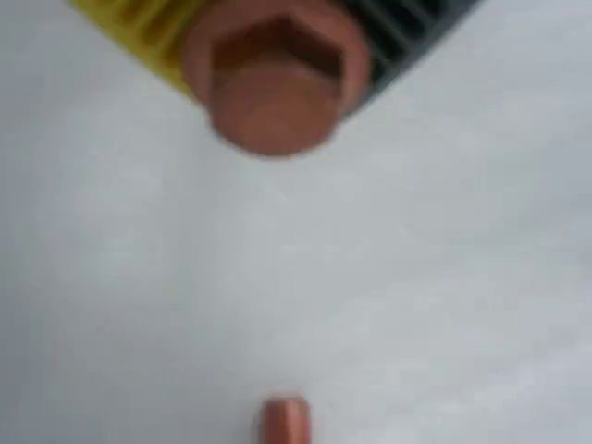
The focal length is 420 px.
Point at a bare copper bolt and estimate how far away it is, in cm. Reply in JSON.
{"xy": [287, 415], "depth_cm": 19.1}
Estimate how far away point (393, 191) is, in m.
0.17
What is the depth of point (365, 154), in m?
0.17
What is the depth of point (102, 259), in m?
0.20
